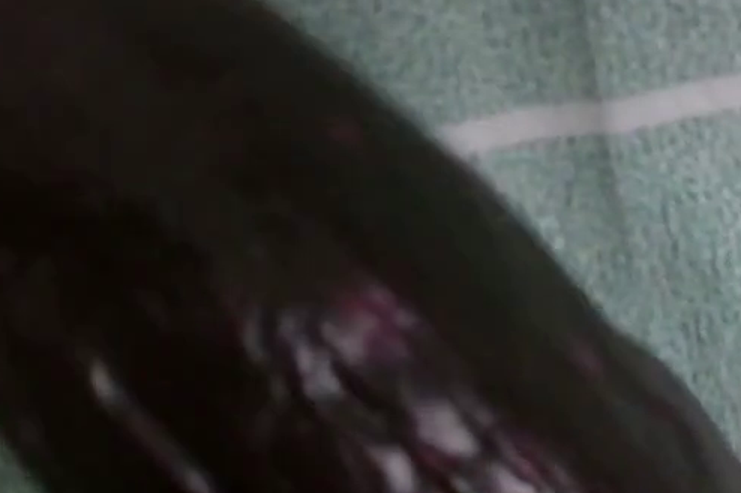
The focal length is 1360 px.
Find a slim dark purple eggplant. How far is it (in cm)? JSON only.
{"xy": [393, 480], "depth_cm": 8.1}
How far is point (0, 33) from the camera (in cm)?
8.6
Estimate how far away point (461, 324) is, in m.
0.085
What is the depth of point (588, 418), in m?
0.087
